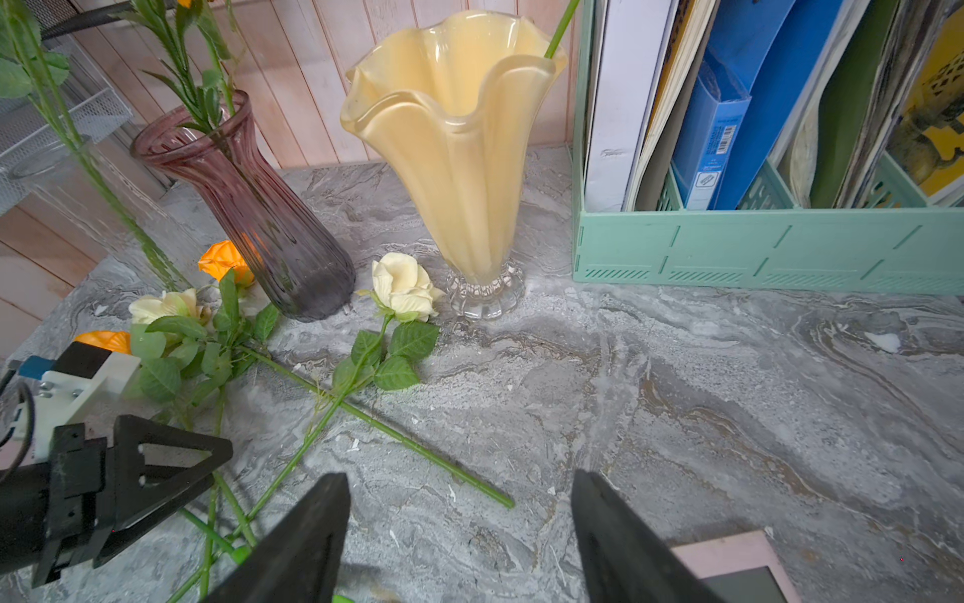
1. Does pushing the gripper 0.6 meters ahead make its fingertips overshoot the cream bloom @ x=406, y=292? Reply YES or NO.
YES
2. Tell me: which way should the gripper move sideways to avoid the pale yellow vase, left or right?
right
3. To be placed on the pale yellow vase, does the mint-green file holder @ x=758, y=258 have to go down or up in the frame?
up
4. Left or right: which way does the pale yellow vase travel to reach the mint-green file holder @ x=758, y=258 in this shot?
right
5. Tell me: which way should the gripper move sideways to line up with the cream bloom, left or right?
left
6. In the image, should the cream bloom move up or down to reach the pale yellow vase?
up
